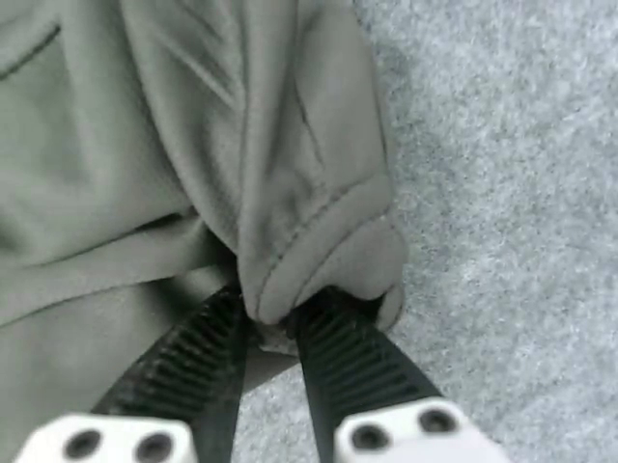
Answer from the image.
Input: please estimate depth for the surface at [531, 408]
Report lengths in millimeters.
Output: 152 mm
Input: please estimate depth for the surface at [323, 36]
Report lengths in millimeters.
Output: 110 mm
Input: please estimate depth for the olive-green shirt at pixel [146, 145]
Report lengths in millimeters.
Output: 113 mm
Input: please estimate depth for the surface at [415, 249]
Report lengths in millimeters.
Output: 134 mm
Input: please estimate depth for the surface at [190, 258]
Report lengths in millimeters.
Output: 122 mm
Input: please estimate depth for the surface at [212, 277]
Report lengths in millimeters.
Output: 125 mm
